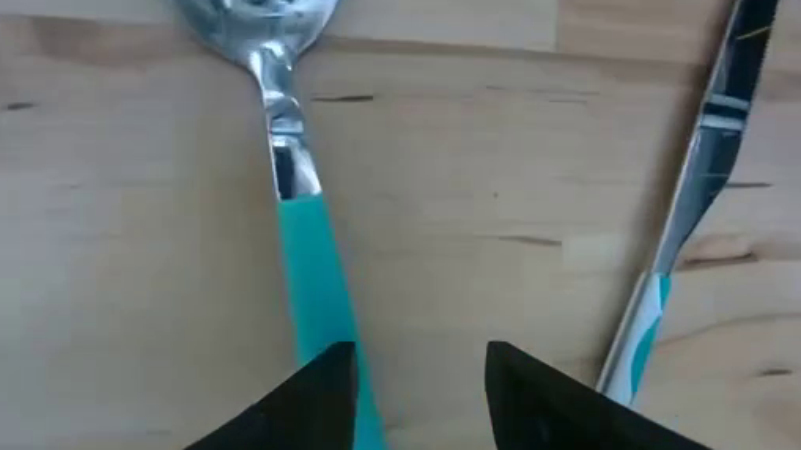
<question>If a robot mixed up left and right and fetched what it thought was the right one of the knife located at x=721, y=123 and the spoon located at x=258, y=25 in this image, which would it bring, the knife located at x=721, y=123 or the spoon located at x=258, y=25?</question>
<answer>the spoon</answer>
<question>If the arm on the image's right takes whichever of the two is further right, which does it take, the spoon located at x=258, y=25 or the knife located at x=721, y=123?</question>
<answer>the knife</answer>
